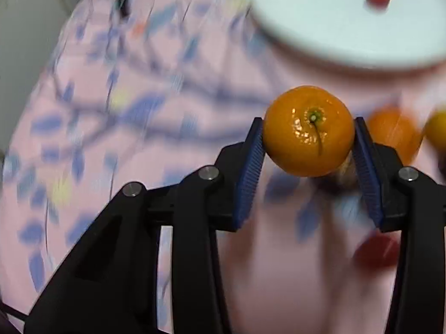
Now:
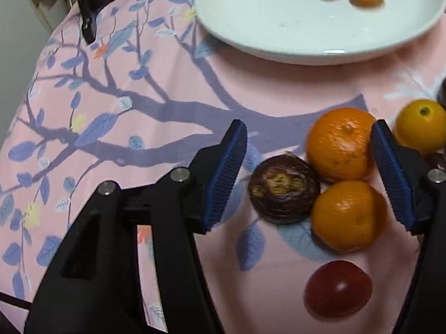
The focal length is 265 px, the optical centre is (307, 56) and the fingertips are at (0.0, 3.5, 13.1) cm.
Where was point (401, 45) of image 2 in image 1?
[431, 61]
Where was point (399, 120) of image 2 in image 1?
[428, 127]
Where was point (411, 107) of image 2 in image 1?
[441, 115]
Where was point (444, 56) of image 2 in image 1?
out of view
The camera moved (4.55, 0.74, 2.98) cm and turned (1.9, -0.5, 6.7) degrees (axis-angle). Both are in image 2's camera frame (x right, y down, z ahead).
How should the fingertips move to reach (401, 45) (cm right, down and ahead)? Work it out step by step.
In image 1: (431, 61)
Lens distortion: too large to triangulate
Estimated depth ~ 17.7 cm
Right of the camera ~ 6.6 cm
Down from the camera ~ -0.7 cm
Offset = (right, down, depth) - fingertips = (6.6, -0.7, 17.7) - (0.0, 3.5, 13.1) = (6.6, -4.2, 4.6) cm
Between the fingers? no
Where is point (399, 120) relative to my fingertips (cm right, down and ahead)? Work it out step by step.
In image 1: (428, 127)
Lens distortion: too large to triangulate
Estimated depth ~ 14.8 cm
Right of the camera ~ 5.5 cm
Down from the camera ~ 3.9 cm
Offset = (right, down, depth) - fingertips = (5.5, 3.9, 14.8) - (0.0, 3.5, 13.1) = (5.5, 0.4, 1.7) cm
Between the fingers? no
